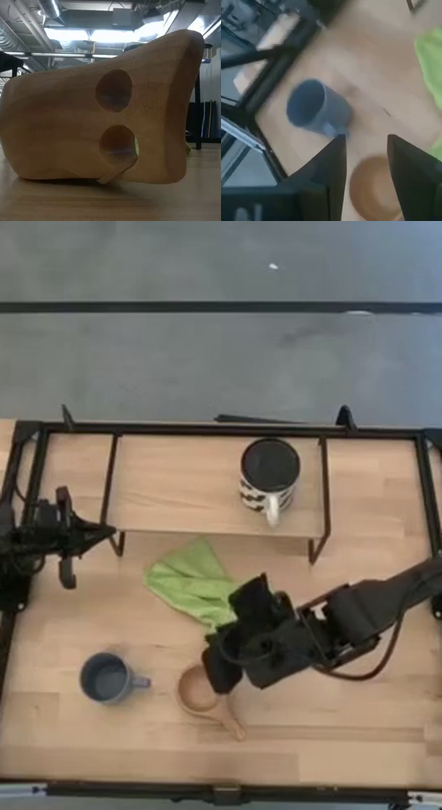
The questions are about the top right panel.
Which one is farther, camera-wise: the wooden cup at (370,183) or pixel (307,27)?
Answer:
pixel (307,27)
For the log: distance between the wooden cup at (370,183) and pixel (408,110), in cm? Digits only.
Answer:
13.3
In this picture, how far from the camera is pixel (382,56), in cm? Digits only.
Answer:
38.4
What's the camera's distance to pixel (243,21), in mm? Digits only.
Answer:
1951
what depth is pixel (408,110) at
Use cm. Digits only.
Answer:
32.2
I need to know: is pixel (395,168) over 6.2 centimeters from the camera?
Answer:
yes
